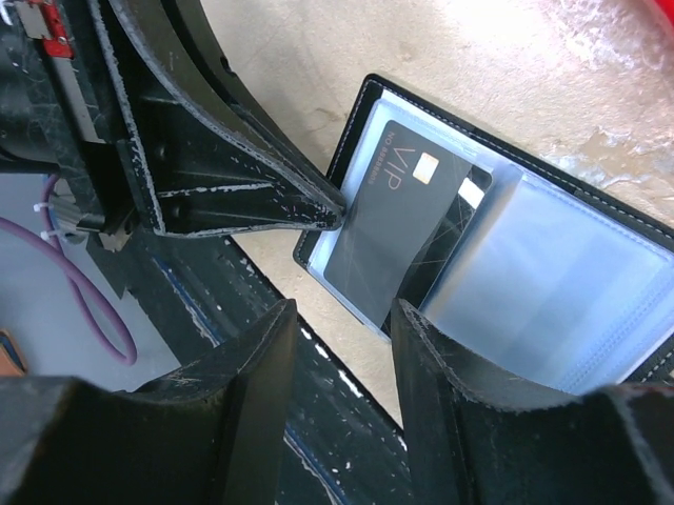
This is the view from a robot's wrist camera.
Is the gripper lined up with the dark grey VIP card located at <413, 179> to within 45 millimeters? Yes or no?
yes
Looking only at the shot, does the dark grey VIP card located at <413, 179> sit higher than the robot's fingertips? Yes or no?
yes
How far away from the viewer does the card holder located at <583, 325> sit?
approx. 146 millimeters
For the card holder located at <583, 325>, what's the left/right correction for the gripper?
right: 86 millimeters
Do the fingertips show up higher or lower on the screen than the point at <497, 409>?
higher
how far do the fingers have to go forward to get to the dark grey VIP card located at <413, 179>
approx. 58 millimeters
